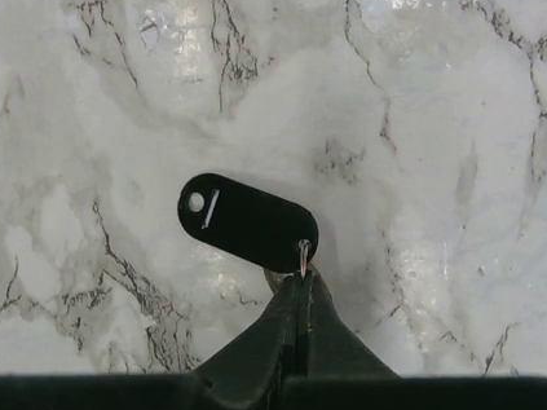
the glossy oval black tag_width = 2 cm
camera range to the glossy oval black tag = 16 cm
